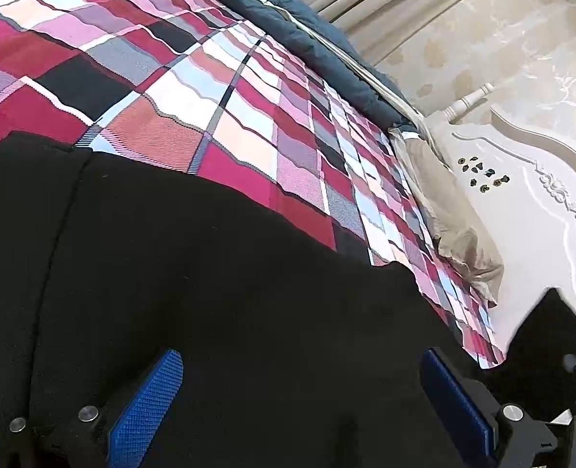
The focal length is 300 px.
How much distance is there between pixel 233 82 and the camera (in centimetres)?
31.4

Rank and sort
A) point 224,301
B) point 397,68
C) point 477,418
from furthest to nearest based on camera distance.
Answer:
point 397,68 → point 224,301 → point 477,418

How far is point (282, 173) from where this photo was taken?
273mm

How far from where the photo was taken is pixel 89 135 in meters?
0.134

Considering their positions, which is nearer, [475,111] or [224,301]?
[224,301]

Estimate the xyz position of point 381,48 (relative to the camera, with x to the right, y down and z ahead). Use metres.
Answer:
(0.492, -1.039, 1.353)

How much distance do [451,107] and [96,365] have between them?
1.730m

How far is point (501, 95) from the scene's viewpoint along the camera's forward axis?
1135 mm

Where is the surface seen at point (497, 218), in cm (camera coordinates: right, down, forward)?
(75.1, -7.6, 88.1)

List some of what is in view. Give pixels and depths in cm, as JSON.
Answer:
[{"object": "plaid bedspread", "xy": [184, 70], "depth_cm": 25.0}, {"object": "white headboard", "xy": [542, 215], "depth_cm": 73.5}]

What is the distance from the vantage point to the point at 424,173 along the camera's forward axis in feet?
2.464

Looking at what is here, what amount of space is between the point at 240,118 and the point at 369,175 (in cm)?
32.4

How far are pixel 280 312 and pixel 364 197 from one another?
310 mm

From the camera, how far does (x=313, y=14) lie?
73.6 centimetres

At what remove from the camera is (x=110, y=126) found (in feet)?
0.487

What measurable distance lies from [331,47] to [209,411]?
0.906m

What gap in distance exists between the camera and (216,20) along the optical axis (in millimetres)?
434
